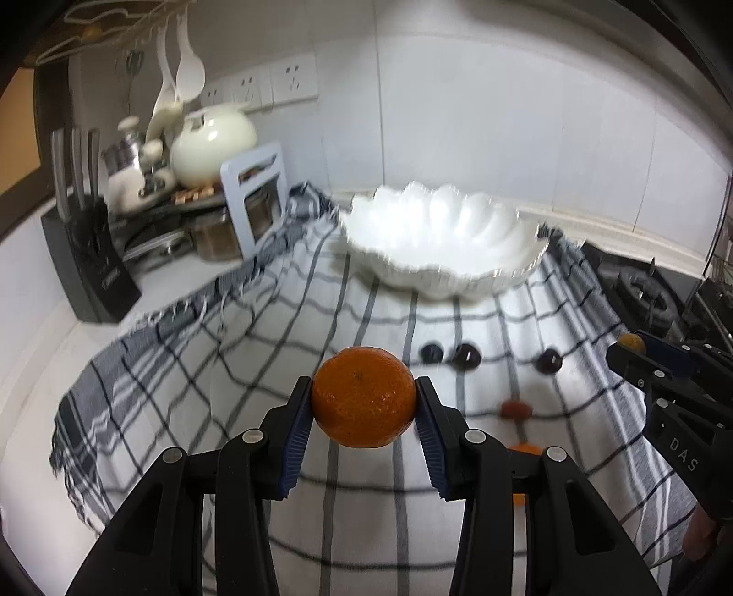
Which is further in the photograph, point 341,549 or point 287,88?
point 287,88

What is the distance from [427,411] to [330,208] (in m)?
0.474

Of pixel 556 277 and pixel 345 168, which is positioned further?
pixel 345 168

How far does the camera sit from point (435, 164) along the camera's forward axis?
0.444m

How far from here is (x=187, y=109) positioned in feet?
1.301

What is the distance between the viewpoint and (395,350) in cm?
27.5

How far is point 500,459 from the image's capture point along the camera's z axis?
0.198ft

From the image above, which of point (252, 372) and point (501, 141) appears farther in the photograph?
point (501, 141)

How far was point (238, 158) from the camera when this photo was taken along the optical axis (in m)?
0.317

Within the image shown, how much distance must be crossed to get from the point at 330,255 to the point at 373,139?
229mm

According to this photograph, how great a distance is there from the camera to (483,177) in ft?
1.446

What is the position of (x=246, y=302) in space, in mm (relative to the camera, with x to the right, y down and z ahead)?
(-149, -11, 339)

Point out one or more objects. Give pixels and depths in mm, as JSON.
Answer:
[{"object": "checked cloth", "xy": [228, 366], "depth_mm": 257}, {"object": "mandarin", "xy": [363, 396], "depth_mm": 97}]

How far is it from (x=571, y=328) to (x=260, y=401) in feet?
1.120

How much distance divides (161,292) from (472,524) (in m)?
0.516

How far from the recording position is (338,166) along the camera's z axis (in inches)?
18.74

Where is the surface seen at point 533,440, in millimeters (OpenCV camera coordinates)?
(144, 109, 187)

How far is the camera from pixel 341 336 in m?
0.292
